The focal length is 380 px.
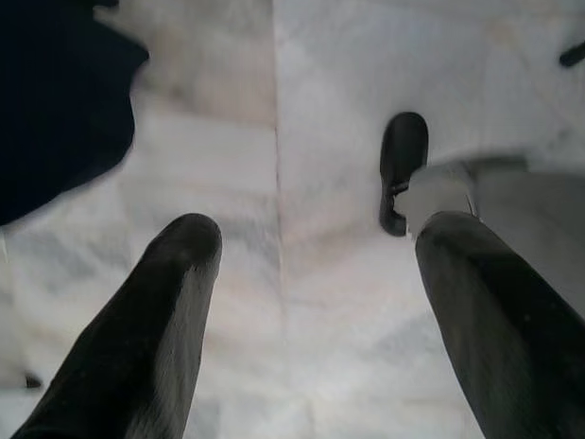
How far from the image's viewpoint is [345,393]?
2.211ft

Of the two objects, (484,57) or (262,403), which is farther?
(262,403)

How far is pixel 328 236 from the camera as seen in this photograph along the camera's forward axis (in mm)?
612

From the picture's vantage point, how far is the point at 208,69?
22.20 inches

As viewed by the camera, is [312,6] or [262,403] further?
[262,403]

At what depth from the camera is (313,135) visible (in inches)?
22.80

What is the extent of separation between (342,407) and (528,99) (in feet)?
1.909

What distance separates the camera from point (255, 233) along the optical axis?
62.5cm

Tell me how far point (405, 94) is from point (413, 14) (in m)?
0.105

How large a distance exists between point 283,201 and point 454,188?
37.0 cm

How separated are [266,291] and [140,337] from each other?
0.599m

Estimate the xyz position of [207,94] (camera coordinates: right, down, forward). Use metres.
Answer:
(-0.127, -0.188, 0.571)

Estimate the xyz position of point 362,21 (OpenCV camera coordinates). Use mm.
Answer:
(98, -276, 528)

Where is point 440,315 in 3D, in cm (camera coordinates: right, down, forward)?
(3.5, 2.3, 9.0)

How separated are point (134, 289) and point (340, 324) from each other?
0.611m

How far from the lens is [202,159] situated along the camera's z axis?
59.7 centimetres

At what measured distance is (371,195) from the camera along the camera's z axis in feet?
1.935

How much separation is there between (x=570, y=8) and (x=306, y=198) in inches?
17.10

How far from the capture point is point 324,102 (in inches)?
22.28

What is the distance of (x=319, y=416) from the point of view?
692 mm

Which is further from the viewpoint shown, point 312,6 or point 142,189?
point 142,189
